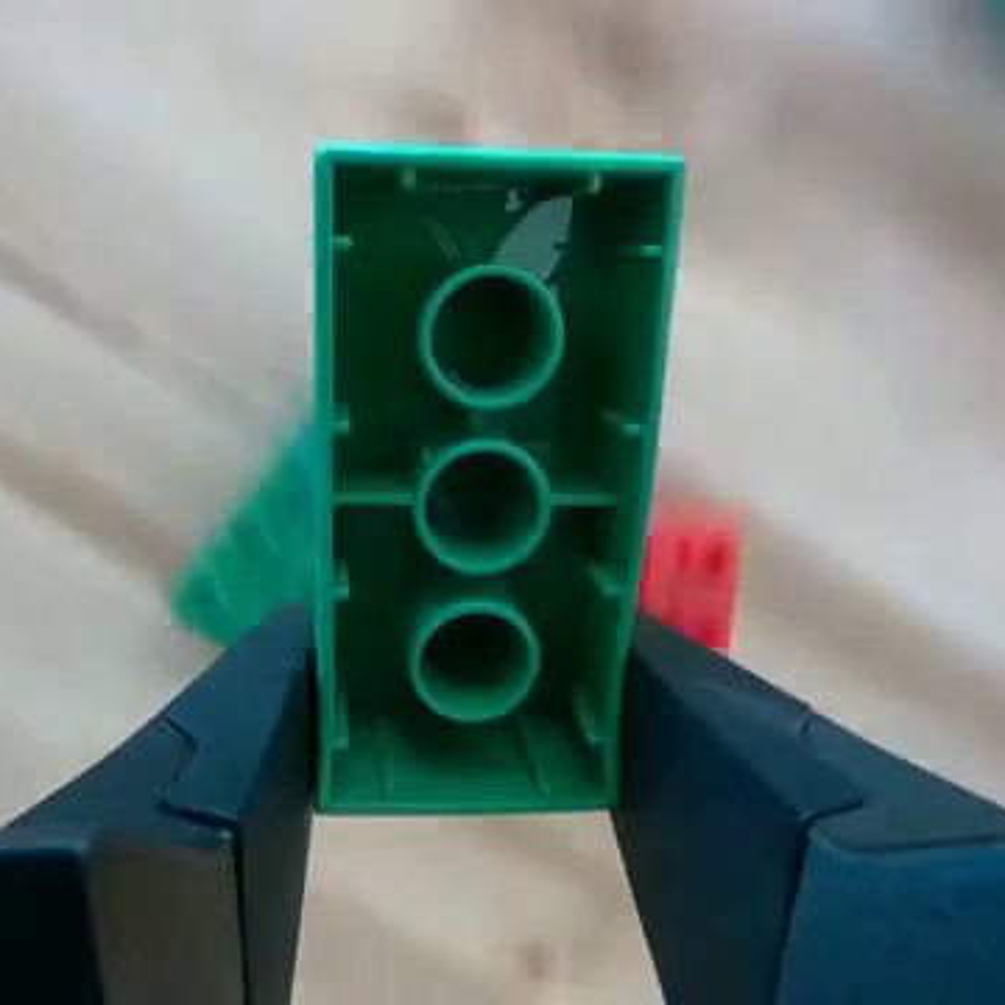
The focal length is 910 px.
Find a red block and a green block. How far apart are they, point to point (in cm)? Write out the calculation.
Red block: pixel (693, 534), depth ≈ 19.9 cm
Green block: pixel (495, 252), depth ≈ 8.8 cm
Gap in the image plane ≈ 6.5 cm
Depth gap = 19.9 − 8.8 = 11.1 cm
Distance = √(gap in the image plane² + depth gap²) = √(6.5² + 11.1²) = 12.9 cm
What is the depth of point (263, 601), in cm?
19.8
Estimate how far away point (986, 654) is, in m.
0.22
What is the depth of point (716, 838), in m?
0.07
